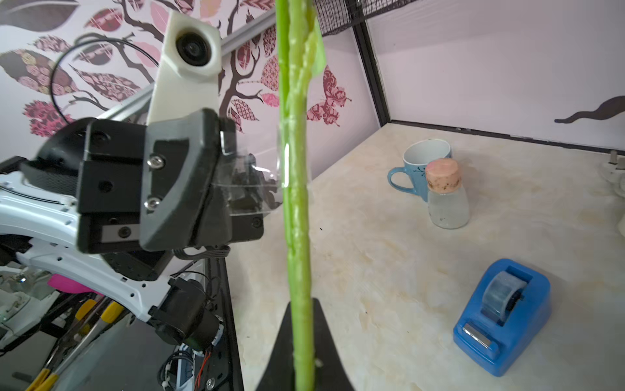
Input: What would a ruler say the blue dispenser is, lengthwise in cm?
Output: I'd put the blue dispenser at 12.2 centimetres.
